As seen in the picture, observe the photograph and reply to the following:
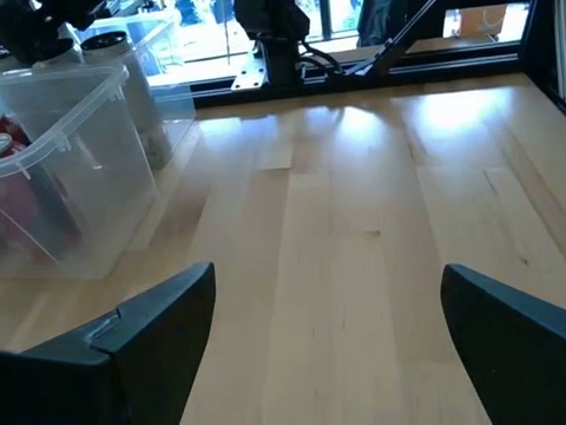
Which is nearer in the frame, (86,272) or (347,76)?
(86,272)

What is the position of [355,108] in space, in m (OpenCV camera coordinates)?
(0.104, -0.150, 0.549)

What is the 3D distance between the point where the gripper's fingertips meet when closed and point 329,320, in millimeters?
201

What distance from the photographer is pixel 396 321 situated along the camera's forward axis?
28.9 cm

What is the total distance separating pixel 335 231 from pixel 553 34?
43.3cm

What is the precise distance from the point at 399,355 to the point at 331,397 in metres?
0.056

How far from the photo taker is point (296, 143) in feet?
1.646

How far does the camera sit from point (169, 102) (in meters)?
0.508

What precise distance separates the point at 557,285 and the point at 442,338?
103 millimetres

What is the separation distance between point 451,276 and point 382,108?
477mm

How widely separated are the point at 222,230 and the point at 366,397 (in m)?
0.213

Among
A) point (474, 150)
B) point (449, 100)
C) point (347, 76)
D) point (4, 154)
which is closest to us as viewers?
point (4, 154)

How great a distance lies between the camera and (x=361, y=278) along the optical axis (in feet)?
1.064

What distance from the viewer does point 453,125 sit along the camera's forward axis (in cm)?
47.6

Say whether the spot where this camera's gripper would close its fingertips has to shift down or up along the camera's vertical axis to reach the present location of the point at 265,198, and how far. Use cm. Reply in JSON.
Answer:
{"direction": "up", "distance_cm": 3.5}

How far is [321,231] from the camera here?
14.65 inches

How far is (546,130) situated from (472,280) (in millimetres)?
449

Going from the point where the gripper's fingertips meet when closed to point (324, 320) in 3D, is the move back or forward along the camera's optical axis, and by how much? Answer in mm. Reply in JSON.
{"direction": "forward", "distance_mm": 190}

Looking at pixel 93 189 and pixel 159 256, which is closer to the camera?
pixel 93 189

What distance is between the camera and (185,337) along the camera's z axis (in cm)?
8.5

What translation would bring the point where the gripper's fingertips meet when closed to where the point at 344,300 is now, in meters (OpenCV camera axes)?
(0.040, 0.051, 0.200)

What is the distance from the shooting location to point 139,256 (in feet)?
1.263

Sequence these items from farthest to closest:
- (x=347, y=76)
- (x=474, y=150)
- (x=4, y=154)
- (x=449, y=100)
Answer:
(x=347, y=76) → (x=449, y=100) → (x=474, y=150) → (x=4, y=154)

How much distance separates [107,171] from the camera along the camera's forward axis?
0.361 m

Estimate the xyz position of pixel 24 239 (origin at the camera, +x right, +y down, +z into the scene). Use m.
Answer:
(-0.227, 0.023, 0.331)

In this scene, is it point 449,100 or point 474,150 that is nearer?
point 474,150

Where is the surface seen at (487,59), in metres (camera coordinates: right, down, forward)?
(0.296, -0.221, 0.550)
